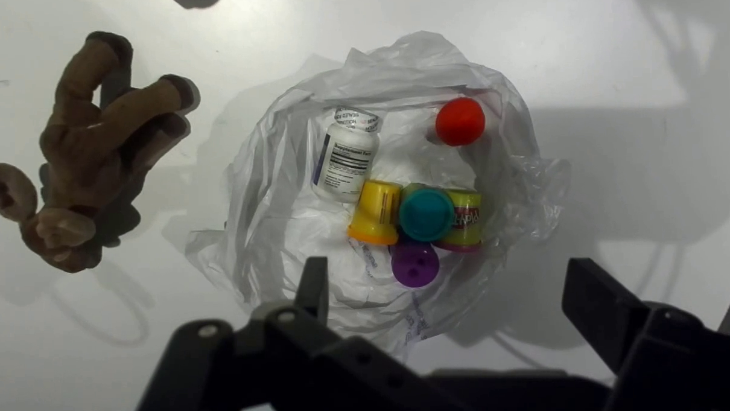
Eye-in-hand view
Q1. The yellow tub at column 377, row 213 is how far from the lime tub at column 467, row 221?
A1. 0.088m.

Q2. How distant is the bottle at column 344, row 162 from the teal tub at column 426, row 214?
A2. 0.091m.

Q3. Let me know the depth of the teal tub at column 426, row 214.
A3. 0.411m.

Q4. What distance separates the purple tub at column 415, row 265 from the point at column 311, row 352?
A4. 0.331m.

